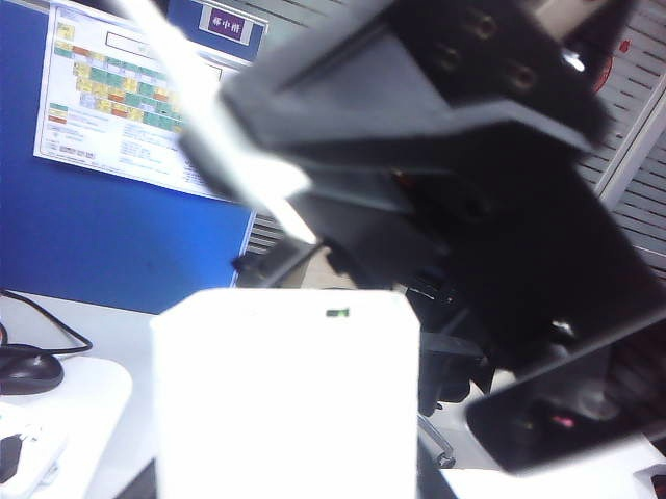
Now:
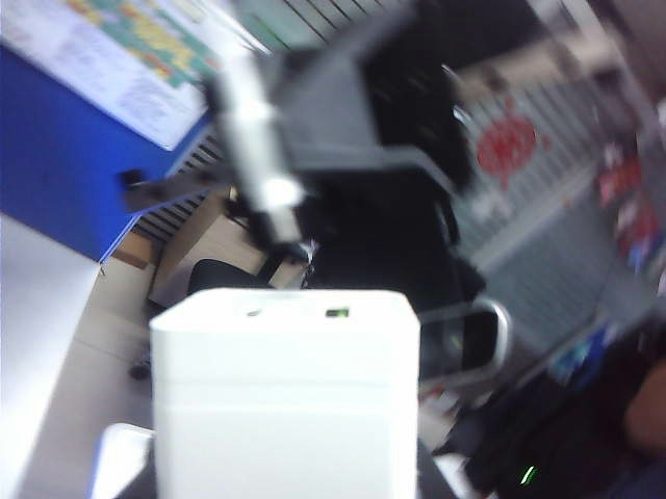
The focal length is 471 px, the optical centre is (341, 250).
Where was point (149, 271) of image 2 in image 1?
hidden
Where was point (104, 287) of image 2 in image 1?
hidden
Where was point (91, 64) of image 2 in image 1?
[149, 156]
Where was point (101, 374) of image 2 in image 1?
hidden
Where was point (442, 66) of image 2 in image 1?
moved
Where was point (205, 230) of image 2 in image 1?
[308, 262]
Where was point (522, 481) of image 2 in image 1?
out of view
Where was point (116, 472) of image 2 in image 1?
out of view
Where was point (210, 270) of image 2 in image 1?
hidden
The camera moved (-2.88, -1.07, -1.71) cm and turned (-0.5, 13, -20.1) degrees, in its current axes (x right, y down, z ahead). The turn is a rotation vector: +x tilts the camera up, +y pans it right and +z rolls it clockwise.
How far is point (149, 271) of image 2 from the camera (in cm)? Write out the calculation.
In image 1: hidden, so can't triangulate
Depth by eye: about 219.1 cm
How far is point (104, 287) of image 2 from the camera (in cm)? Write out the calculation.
In image 1: hidden, so can't triangulate
Depth by eye: about 197.4 cm
